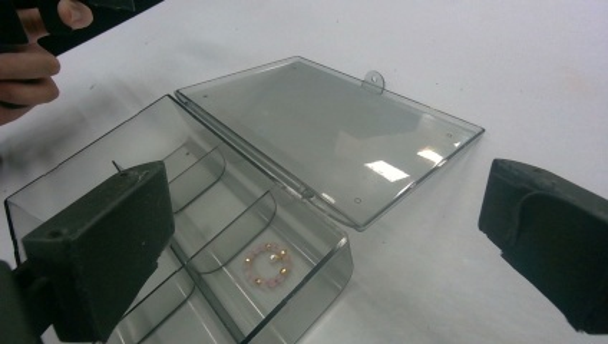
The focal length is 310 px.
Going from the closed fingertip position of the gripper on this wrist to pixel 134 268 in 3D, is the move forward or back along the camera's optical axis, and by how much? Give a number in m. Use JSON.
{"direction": "back", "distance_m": 0.047}

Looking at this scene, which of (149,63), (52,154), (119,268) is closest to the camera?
(119,268)

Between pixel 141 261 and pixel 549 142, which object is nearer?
pixel 141 261

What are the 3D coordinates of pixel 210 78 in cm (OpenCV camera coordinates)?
(-9.5, -9.6, 31.8)

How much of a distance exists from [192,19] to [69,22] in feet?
0.664

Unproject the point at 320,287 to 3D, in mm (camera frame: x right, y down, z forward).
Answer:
(7, 51, 136)

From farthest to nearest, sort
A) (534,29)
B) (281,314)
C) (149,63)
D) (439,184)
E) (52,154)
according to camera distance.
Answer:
(149,63), (52,154), (534,29), (439,184), (281,314)

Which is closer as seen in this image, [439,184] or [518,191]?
[518,191]

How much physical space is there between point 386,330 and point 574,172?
0.136 meters

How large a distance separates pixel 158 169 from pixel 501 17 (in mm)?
322

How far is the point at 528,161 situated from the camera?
18.1cm

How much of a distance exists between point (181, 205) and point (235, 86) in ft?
0.442

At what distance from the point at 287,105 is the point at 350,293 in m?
0.162

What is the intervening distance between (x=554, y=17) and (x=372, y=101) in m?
0.173

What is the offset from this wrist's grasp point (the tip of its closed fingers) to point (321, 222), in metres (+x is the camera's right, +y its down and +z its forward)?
(0.002, 0.024, 0.072)

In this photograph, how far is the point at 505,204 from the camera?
0.244ft

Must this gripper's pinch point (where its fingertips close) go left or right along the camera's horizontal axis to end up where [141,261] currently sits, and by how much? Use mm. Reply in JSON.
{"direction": "left", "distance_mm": 44}

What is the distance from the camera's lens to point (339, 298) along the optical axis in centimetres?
15.6

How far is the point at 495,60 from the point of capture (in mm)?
241

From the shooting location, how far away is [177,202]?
218 mm

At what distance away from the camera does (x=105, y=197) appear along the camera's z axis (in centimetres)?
6.2

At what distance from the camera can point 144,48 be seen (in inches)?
15.73

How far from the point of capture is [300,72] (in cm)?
28.9

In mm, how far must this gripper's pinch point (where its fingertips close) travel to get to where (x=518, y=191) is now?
58

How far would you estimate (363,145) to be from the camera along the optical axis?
0.217 meters

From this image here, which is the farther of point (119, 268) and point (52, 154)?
point (52, 154)

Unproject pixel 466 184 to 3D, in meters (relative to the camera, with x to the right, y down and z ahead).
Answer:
(0.095, 0.007, 0.180)
